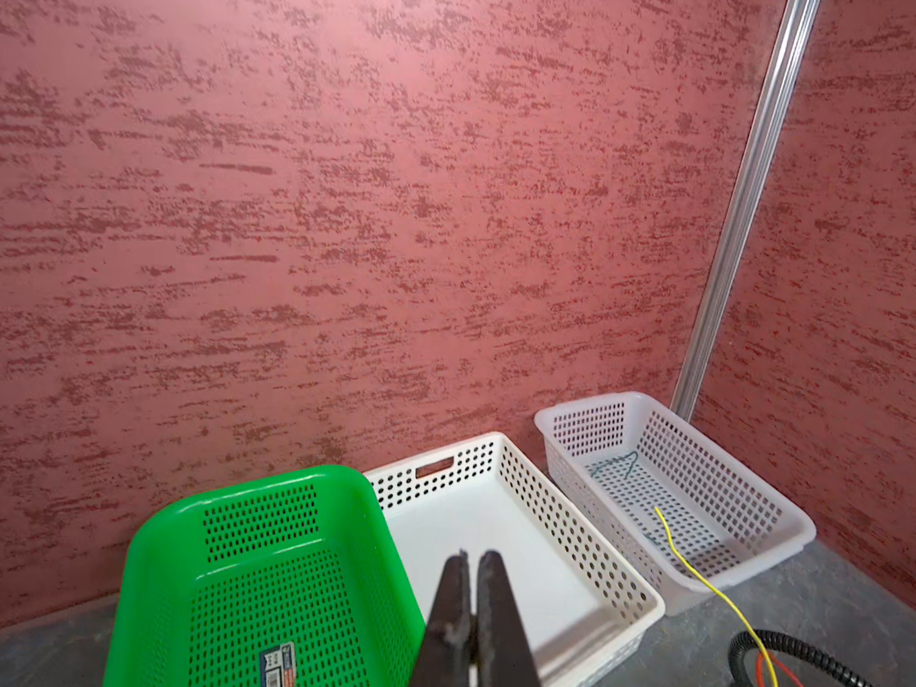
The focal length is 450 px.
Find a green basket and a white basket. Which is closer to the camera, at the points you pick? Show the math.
Green basket: at (264, 565), depth ≈ 58.7 cm
White basket: at (470, 498), depth ≈ 72.8 cm
Depths: 58.7 < 72.8
Answer: green basket
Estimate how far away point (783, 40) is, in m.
0.753
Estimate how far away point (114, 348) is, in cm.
46.1
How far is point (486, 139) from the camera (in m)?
0.559
